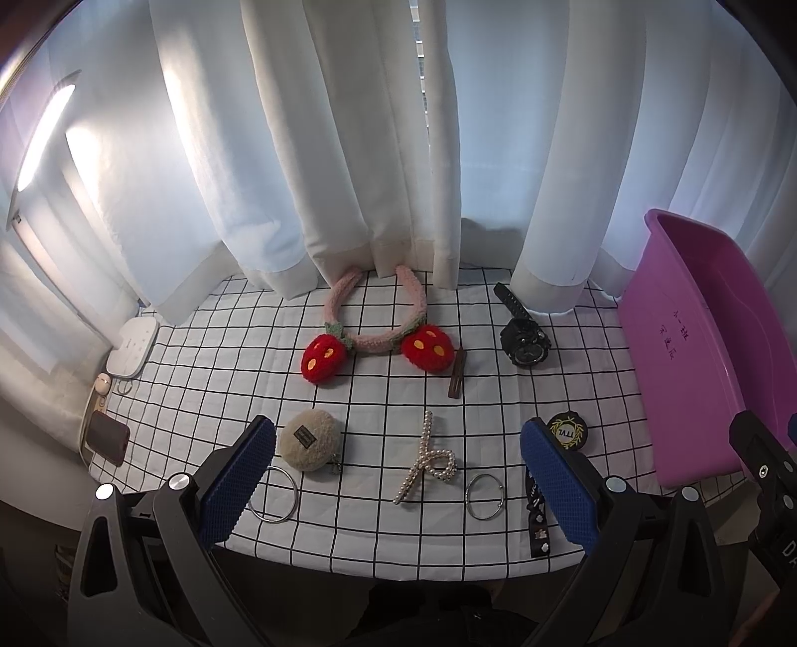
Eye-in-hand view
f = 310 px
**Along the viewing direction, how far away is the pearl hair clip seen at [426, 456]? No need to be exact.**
Estimated at 12 in.

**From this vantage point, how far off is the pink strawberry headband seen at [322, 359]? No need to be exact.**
About 15 in.

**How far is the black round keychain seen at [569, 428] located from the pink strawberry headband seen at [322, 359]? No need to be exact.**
About 13 in, straight-line.

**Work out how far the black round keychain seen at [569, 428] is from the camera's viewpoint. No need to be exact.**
13 in or so.

